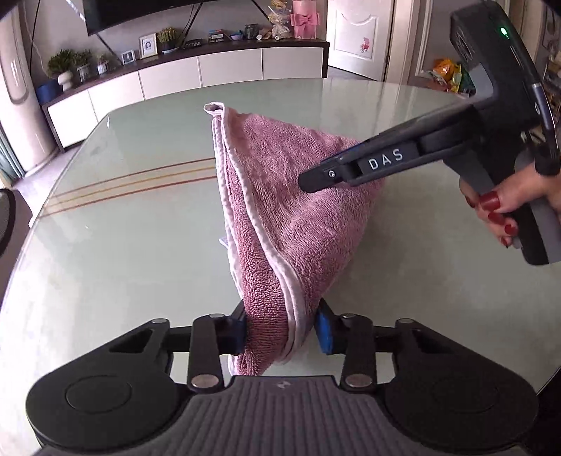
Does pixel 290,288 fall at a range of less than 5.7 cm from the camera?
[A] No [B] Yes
A
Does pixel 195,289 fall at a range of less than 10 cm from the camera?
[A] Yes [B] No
B
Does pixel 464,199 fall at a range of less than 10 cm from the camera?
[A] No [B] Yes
A
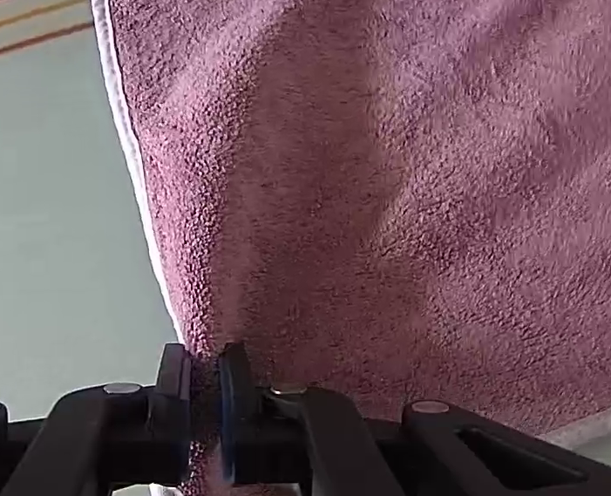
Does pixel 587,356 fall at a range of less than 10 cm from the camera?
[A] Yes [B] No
B
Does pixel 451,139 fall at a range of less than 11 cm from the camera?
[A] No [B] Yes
A
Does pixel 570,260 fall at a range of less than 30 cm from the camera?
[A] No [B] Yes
B
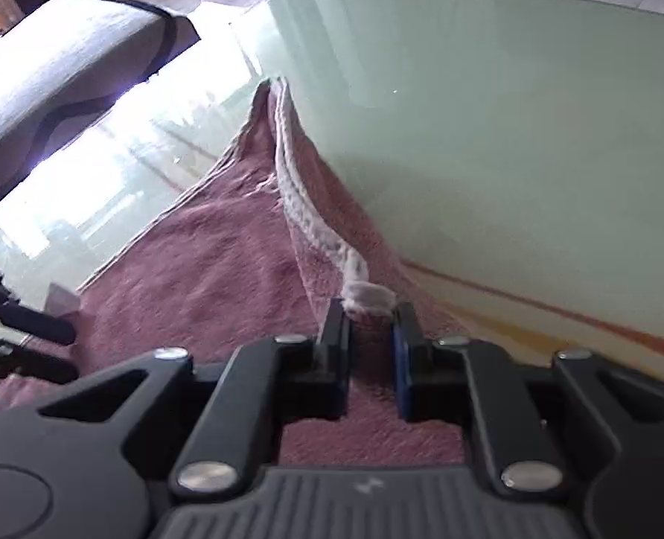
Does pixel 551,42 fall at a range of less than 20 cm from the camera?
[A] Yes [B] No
B
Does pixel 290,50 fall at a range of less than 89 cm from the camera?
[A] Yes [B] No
A
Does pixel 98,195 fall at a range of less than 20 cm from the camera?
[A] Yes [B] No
B
